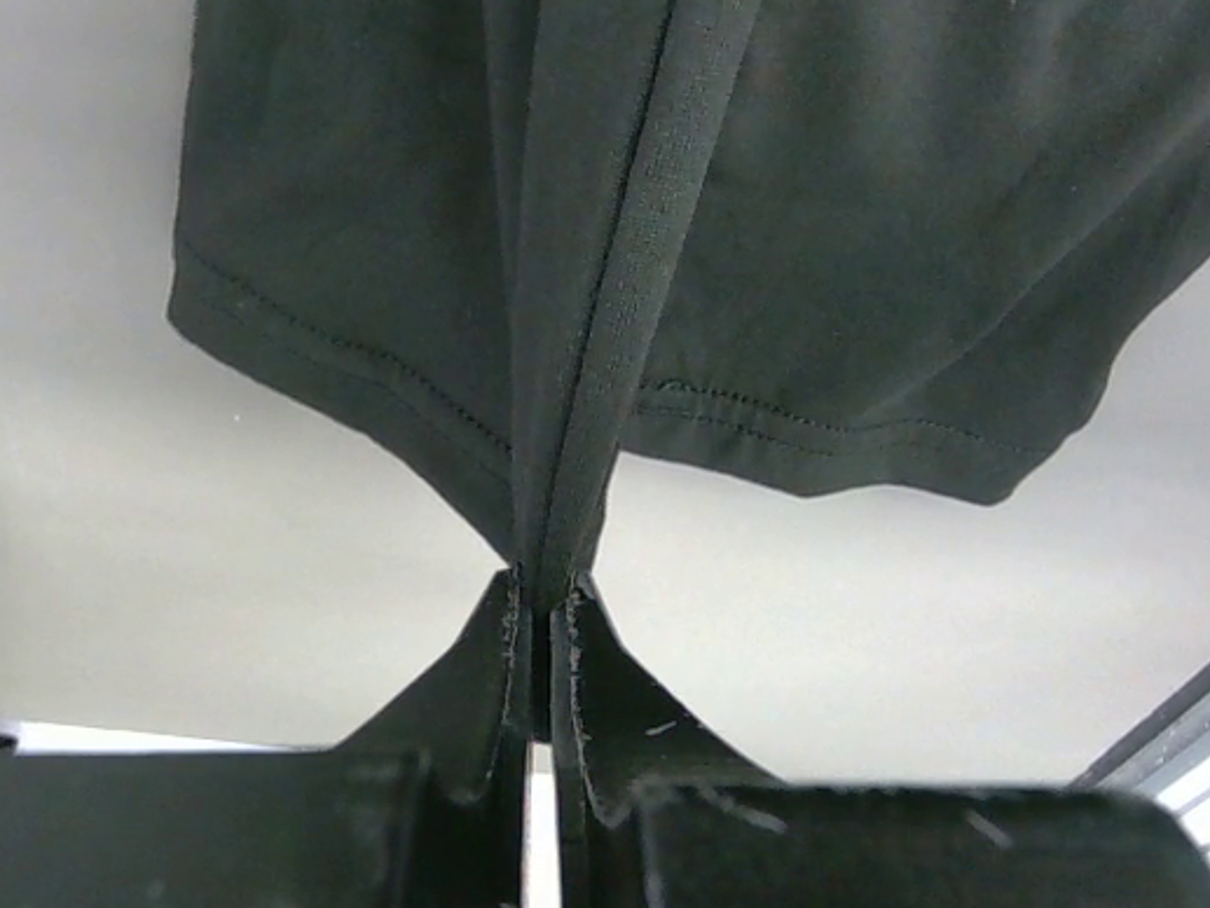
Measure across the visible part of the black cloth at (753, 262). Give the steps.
Physical span ≈ 19.8 cm
Opposite edges: (176, 262), (1201, 262)
Apparent span = 1201 − 176 = 1025 px
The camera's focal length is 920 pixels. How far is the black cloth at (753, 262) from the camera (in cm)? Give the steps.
Depth = focal length × physical span / apparent span = 920 × 19.8 / 1025 = 17.8 cm
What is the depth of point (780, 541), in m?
0.247
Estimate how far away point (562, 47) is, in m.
0.112
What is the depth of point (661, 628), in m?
0.275
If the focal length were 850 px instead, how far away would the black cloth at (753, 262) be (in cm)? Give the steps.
Depth = focal length × physical span / apparent span = 850 × 19.8 / 1025 = 16.4 cm
